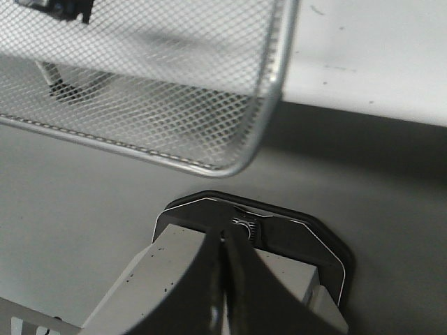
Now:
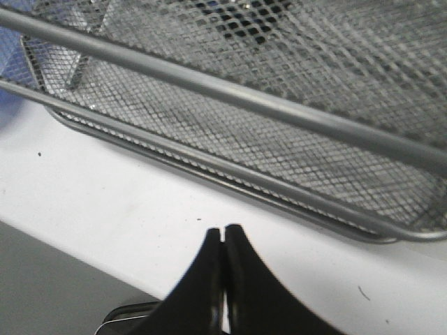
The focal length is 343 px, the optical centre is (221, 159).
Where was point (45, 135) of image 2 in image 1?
out of view
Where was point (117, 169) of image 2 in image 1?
out of view
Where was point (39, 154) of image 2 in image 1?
out of view
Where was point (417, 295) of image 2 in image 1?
out of view
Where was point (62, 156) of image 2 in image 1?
out of view
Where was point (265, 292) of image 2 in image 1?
on the gripper
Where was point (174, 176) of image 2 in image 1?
out of view
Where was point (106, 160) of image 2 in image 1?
out of view
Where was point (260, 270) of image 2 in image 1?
on the gripper
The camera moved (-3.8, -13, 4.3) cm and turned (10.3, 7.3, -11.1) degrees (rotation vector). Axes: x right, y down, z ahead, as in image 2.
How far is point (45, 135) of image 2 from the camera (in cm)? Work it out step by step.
Same point in image 1: out of view, so can't triangulate
Depth by eye ≈ 28.6 cm
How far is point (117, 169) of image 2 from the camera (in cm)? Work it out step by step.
Same point in image 1: out of view, so can't triangulate
Depth by eye ≈ 26.7 cm
